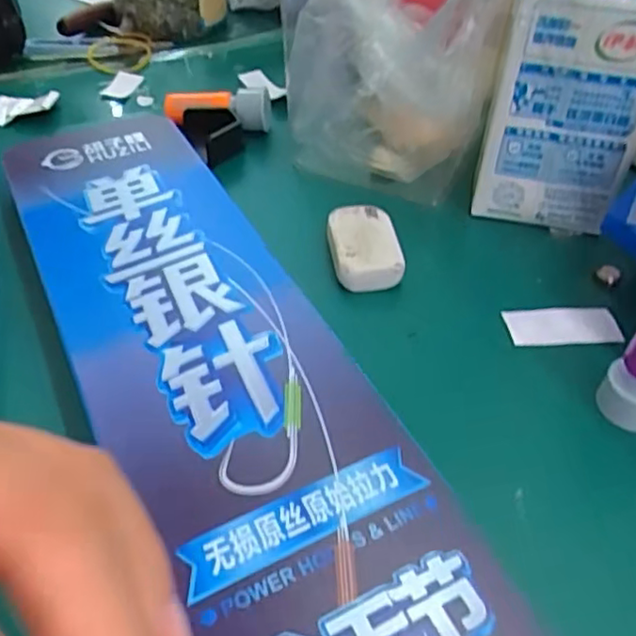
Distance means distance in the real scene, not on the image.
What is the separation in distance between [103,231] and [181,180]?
0.047 meters

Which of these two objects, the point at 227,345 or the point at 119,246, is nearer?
the point at 227,345

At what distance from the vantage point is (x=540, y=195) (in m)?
0.308

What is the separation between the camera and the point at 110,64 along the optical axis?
436 mm

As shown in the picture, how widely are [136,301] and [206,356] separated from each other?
4.0 cm

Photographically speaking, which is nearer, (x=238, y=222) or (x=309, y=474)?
(x=309, y=474)

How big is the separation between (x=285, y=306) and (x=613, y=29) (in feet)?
0.560

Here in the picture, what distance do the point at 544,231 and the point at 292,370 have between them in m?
0.172

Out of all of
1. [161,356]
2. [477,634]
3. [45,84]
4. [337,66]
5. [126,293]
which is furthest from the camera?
[45,84]

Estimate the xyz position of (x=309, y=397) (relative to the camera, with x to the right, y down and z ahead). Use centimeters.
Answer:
(-0.3, 2.6, 20.9)

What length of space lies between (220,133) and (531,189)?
0.164m

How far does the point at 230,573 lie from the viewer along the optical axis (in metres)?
0.166

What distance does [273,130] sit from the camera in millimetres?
389

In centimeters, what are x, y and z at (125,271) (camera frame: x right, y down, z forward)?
(-7.6, -1.8, 25.2)

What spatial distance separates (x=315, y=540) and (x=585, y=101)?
0.218 meters

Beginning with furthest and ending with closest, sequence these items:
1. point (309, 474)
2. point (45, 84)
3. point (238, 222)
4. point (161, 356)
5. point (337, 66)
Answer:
point (45, 84) → point (337, 66) → point (238, 222) → point (161, 356) → point (309, 474)

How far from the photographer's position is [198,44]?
1.541ft

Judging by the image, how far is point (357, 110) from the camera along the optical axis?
12.36 inches

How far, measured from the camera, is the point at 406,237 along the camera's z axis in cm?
31.3

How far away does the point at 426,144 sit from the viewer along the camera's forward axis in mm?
325

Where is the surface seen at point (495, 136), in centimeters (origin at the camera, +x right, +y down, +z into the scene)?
(8.2, -8.4, 29.6)

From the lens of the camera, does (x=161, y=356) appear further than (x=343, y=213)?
No

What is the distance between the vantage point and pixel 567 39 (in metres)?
0.261
